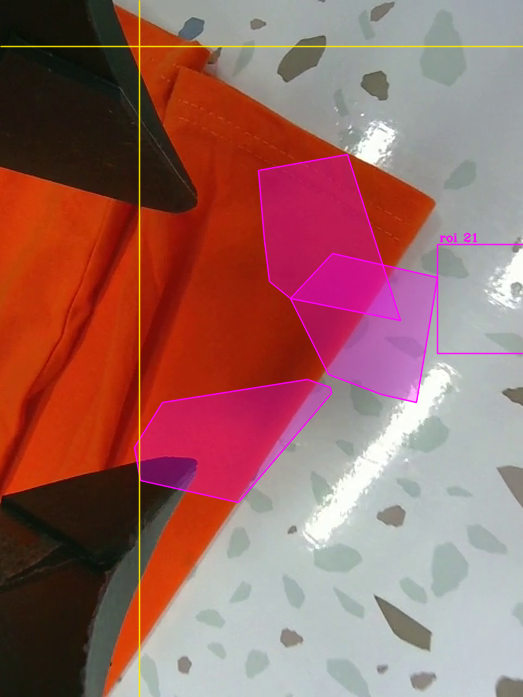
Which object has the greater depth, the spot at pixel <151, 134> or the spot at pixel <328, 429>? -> spot at pixel <328, 429>
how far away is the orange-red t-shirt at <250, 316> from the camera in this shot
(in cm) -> 18
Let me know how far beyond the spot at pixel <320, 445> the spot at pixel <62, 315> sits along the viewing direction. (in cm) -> 4
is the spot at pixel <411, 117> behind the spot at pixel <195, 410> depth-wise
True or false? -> False.
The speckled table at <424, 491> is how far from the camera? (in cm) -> 16
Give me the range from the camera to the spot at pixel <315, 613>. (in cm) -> 19
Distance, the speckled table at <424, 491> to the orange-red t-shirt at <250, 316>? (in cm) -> 10
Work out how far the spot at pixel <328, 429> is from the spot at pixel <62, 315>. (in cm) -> 14
